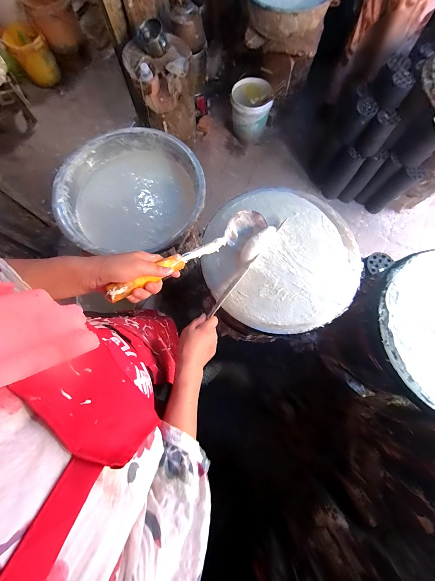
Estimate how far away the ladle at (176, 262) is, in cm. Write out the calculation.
Edges: (110, 302), (262, 216)
Actual size ≈ 33.6 cm
Size in pixels = √((262 - 110)² + (302 - 216)²) = 175 px
Focal length ≈ 230 px
Distance = focal length × actual size / size in pixels = 230 × 33.6 / 175 = 44.2 cm
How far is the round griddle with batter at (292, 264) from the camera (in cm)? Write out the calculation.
Edges: (200, 263), (362, 263)
Actual size ≈ 39.1 cm
Size in pixels = 362 - 200 = 162 px
Distance = focal length × actual size / size in pixels = 230 × 39.1 / 162 = 55.5 cm
